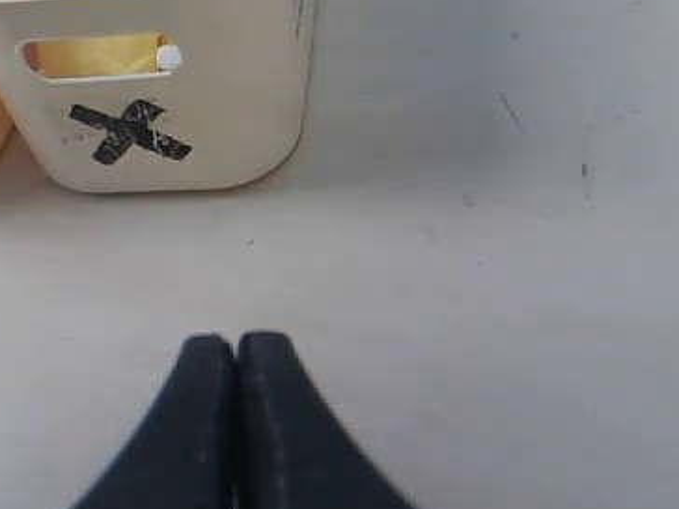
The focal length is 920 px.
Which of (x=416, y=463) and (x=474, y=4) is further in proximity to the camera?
(x=474, y=4)

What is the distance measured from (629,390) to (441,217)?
0.390ft

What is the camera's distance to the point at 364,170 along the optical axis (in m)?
0.491

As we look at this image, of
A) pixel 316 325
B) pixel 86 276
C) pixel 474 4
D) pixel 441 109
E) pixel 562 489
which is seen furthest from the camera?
pixel 474 4

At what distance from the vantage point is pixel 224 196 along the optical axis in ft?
1.612

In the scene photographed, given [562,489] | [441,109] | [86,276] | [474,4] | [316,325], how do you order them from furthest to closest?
[474,4] > [441,109] > [86,276] > [316,325] > [562,489]

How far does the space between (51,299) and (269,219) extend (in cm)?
11.9

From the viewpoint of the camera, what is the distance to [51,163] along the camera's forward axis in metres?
0.484

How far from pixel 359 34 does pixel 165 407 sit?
0.495 m

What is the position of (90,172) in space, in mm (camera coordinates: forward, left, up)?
(480, 133, 43)

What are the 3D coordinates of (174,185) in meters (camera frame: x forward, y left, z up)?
(0.487, 0.088, 0.037)

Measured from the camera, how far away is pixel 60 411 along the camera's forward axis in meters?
0.420

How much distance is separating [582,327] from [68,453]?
229 mm

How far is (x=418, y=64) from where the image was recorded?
1.771 ft

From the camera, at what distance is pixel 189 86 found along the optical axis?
42.5 cm

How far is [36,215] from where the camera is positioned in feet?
1.644

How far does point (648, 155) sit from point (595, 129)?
3.0 centimetres

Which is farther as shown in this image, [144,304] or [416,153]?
[416,153]

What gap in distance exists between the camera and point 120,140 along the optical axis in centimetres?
45.6

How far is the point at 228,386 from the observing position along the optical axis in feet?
0.330

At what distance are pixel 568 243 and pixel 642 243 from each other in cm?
3.1

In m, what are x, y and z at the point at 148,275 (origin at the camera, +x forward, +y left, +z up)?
(0.464, 0.097, -0.011)

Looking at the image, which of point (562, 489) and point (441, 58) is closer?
point (562, 489)
